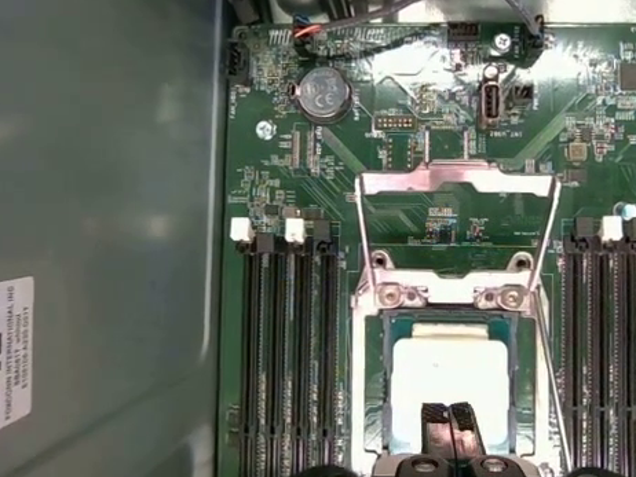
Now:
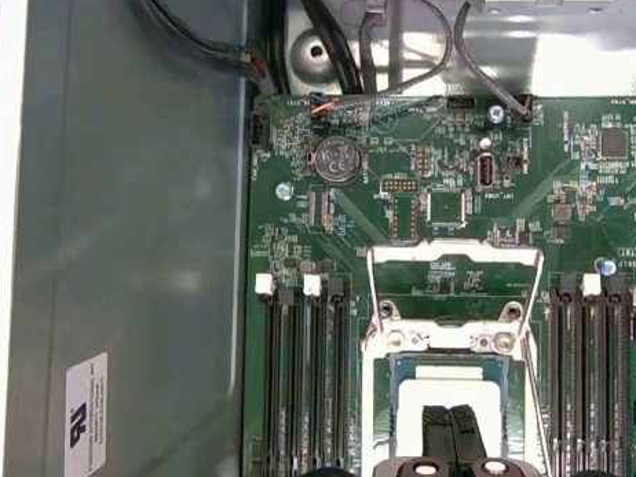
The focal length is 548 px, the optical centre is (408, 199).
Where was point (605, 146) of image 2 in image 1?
[624, 78]
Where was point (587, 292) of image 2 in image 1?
[606, 237]
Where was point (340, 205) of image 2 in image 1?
[328, 145]
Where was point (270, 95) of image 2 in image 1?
[250, 23]
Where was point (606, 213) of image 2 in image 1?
[626, 153]
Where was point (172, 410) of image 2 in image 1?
[127, 362]
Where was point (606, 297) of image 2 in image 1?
[627, 244]
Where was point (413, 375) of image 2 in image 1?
[410, 334]
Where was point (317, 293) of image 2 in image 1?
[300, 240]
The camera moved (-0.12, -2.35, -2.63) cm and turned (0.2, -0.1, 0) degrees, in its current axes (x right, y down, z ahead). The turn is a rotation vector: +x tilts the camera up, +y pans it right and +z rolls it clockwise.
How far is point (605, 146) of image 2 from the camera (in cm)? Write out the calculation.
Match in image 1: (624, 78)
Lens distortion: small
Corrected for the turn = (624, 78) rotated by (-0.2, 0.1, 0) degrees = (625, 80)
Disparity in y = 80 - 146 = -66 px
Pixels from centre = 80 - 199 = -119 px
Depth = (focal length * move down - pixels from centre * move ahead) / disparity = (548 * (-2.35) - (-119) * (-2.63)) / (-66) = (-1287.8 - 312.97) / (-66) = -1600.77 / (-66) = 24.3 cm
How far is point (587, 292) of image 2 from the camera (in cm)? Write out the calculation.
Match in image 1: (606, 237)
Lens distortion: small
Corrected for the turn = (606, 237) rotated by (-0.2, 0.1, 0) degrees = (607, 239)
Disparity in y = 239 - 292 = -53 px
Pixels from centre = 239 - 199 = 40 px
Depth = (focal length * move down - pixels from centre * move ahead) / disparity = (548 * (-2.35) - 40 * (-2.63)) / (-53) = (-1287.8 - (-105.2)) / (-53) = -1182.6 / (-53) = 22.3 cm
